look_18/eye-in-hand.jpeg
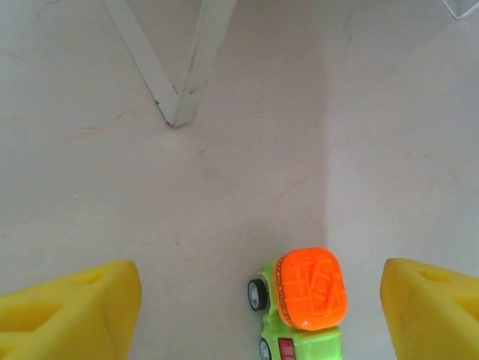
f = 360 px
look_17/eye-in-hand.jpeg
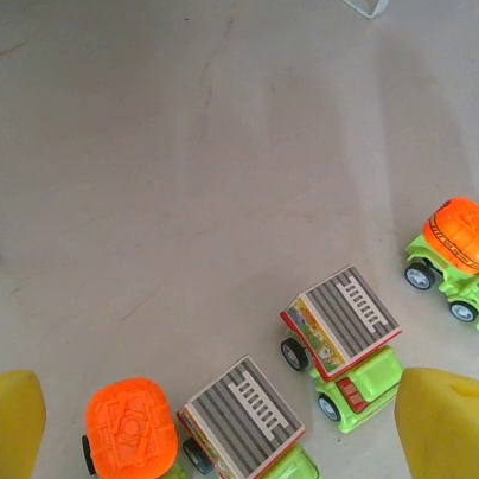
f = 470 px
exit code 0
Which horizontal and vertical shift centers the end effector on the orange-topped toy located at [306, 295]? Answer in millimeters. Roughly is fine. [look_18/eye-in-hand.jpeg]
right 17, then down 33
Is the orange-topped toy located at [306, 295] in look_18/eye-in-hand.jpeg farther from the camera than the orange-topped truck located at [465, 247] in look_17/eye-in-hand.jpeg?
Nope.
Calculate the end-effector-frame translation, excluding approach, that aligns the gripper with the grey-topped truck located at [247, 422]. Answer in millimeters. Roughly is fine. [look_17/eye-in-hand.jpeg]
right 9, then down 43
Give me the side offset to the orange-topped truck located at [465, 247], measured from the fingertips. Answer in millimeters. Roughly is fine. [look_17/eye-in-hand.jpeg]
right 99
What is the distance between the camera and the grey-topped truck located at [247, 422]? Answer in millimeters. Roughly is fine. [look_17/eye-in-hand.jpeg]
139
